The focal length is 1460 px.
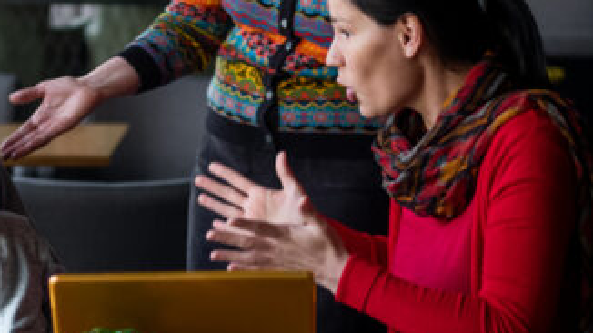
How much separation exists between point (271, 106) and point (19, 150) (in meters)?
0.41

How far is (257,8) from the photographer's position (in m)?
2.32

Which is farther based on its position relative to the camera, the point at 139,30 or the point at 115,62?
the point at 139,30

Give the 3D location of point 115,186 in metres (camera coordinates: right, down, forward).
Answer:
(-0.33, 0.04, 2.66)

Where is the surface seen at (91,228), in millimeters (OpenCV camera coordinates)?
(-371, 113, 2637)

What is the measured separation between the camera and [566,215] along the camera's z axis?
5.84ft

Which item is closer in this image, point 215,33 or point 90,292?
point 90,292

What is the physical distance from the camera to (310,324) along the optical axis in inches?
58.7

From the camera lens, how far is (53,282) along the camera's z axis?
143 cm

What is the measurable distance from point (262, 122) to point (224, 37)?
0.23 metres

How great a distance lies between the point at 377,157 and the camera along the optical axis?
2.03 m

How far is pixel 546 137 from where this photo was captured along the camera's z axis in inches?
70.5

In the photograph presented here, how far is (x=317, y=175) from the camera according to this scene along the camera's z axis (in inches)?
92.2

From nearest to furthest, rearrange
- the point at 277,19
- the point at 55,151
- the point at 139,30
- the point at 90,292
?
1. the point at 90,292
2. the point at 277,19
3. the point at 55,151
4. the point at 139,30

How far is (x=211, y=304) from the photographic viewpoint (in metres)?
1.47

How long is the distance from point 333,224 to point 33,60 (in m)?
3.75

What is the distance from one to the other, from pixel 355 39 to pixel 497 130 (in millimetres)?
223

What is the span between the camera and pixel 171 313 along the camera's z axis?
4.82 ft

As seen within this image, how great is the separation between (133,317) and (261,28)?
3.11 ft

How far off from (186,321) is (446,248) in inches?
21.4

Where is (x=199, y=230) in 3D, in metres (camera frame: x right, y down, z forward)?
(-0.16, 0.11, 2.46)

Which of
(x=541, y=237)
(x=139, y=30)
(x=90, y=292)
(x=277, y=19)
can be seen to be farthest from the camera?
(x=139, y=30)

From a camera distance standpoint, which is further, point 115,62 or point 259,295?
point 115,62
